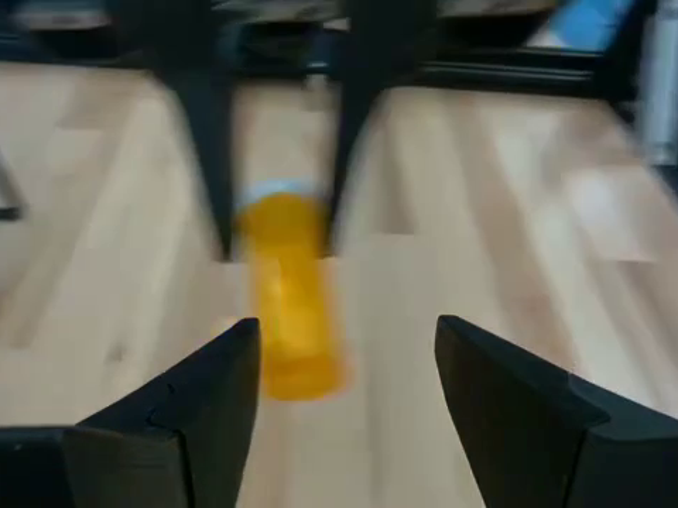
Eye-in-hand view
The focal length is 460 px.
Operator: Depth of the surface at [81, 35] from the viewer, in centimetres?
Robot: 16.0 centimetres
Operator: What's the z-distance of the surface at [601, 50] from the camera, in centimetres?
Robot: 49.4 centimetres
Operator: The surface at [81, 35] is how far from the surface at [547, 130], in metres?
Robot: 0.423 metres
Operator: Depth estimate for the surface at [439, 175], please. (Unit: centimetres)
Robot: 39.5 centimetres
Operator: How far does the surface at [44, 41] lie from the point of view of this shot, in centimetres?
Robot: 15.7 centimetres
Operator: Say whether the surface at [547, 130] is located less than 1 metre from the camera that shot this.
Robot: yes
